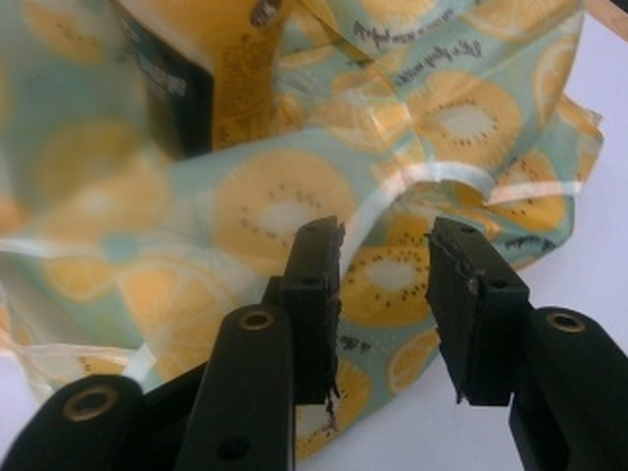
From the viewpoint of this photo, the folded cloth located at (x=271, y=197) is 5.7 inches away.
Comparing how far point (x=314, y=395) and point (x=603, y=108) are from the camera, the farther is point (x=603, y=108).
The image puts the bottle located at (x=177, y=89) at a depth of 5.6 inches.
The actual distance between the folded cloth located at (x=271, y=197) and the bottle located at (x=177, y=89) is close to 1.8 inches.
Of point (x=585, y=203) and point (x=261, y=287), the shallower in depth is point (x=261, y=287).
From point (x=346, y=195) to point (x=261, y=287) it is 1.7 inches.
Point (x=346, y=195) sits 5.7 inches from the camera.
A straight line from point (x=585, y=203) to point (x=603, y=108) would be 3.3 inches long.
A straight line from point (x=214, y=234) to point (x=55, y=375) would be 3.0 inches long.
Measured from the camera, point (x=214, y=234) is 5.5 inches away.
